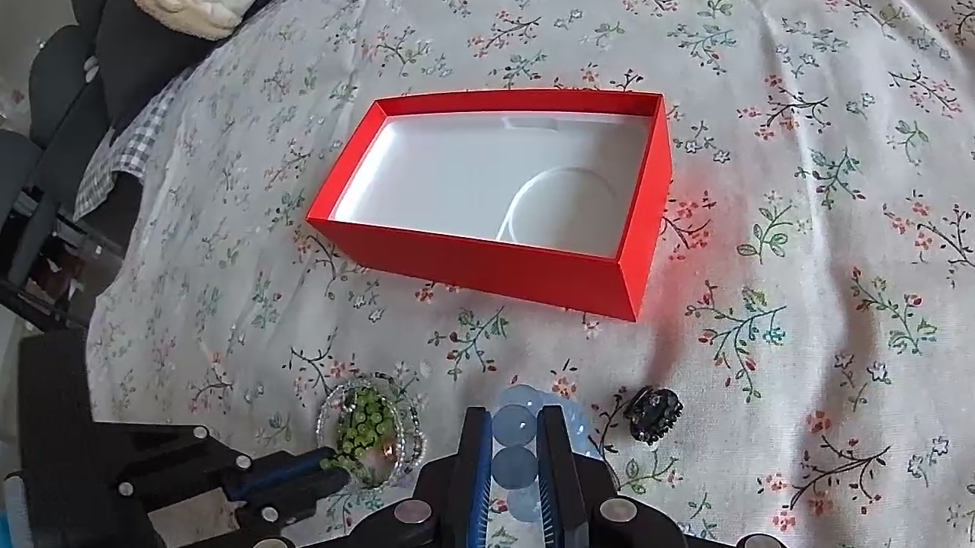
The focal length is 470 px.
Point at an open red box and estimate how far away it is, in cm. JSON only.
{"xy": [492, 192], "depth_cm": 22.7}
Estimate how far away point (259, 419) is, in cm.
26.7
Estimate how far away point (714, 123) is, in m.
0.237
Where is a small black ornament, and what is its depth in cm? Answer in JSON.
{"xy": [652, 413], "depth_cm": 17.6}
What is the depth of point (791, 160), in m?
0.211
